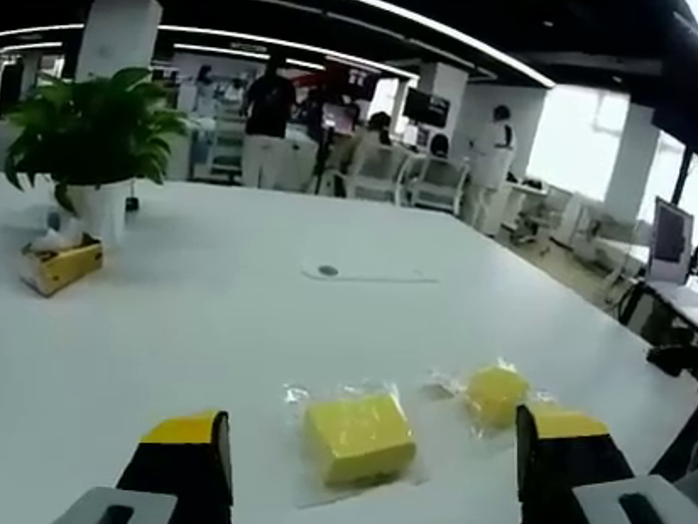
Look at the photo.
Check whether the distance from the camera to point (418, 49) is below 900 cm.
Yes
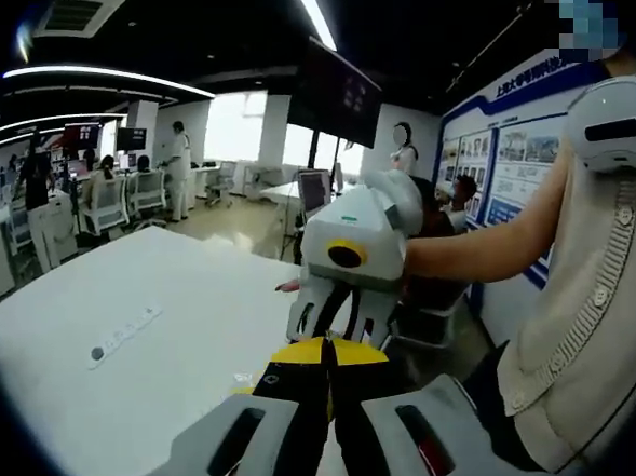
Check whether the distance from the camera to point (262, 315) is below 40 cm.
No
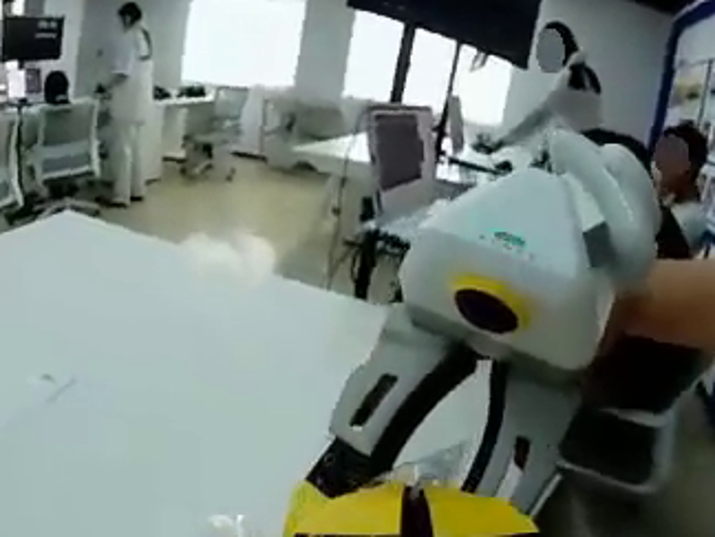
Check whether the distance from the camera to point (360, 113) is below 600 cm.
Yes
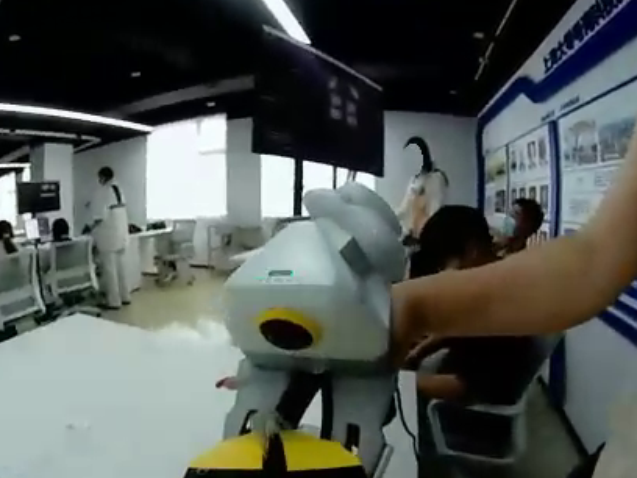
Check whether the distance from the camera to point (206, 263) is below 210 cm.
No
